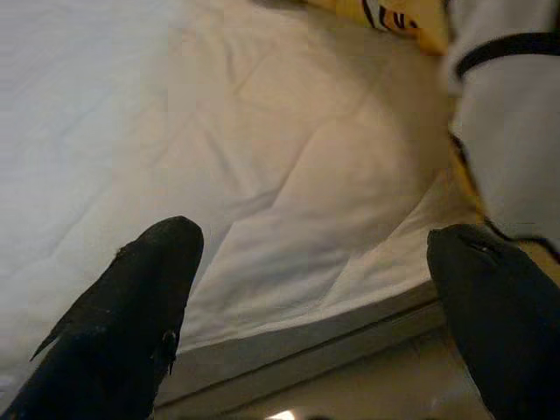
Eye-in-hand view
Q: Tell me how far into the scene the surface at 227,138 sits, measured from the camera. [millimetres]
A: 329 millimetres, roughly.
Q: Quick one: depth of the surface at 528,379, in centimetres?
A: It's 6.2 centimetres away.
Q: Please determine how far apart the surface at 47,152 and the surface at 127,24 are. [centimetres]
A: Roughly 21.2 centimetres in a straight line.
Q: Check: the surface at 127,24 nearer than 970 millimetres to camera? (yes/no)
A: yes
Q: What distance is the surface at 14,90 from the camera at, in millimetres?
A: Maybe 415 millimetres.
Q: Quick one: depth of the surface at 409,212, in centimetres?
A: Looks like 32.1 centimetres.
